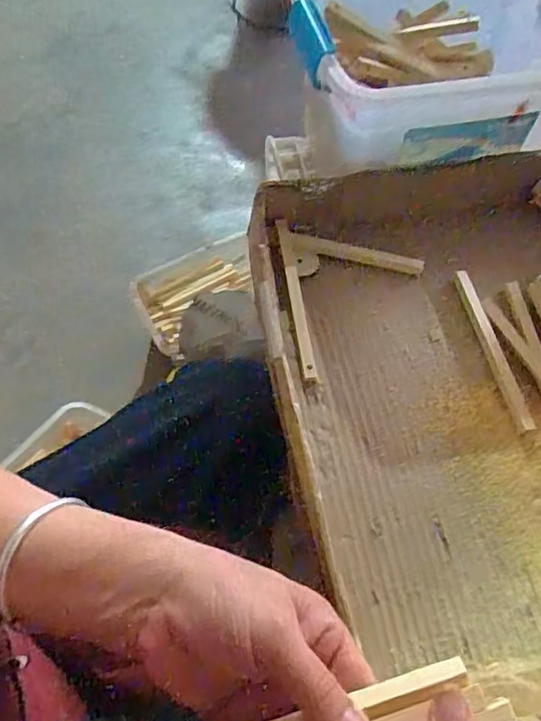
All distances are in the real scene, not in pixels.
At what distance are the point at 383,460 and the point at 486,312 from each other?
0.577ft

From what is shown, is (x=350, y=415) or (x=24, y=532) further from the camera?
(x=350, y=415)

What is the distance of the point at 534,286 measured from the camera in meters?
0.510

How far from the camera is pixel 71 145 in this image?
4.667ft

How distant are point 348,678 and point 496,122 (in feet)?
1.515

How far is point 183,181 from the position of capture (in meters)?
1.408

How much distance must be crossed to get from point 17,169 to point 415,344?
116.6cm

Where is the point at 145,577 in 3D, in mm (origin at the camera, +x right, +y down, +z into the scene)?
(-64, 111, 299)

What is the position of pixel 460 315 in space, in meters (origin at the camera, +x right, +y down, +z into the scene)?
(0.176, -0.042, 0.519)

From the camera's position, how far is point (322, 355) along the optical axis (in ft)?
1.599

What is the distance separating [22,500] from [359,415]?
258 mm

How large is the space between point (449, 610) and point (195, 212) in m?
1.169

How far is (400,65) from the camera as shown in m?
0.527

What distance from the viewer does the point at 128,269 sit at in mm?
1344

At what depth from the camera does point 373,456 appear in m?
0.452

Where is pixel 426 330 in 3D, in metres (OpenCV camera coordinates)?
(0.142, -0.028, 0.513)

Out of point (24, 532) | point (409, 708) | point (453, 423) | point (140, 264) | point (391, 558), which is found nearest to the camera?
point (409, 708)

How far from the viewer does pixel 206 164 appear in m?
1.426

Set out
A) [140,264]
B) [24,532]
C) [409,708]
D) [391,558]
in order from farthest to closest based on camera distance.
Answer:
[140,264] > [391,558] > [24,532] > [409,708]

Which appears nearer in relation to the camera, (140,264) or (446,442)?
(446,442)

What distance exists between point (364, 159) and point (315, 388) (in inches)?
8.69

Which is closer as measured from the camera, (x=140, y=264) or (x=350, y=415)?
(x=350, y=415)

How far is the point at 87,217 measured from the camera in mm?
1339
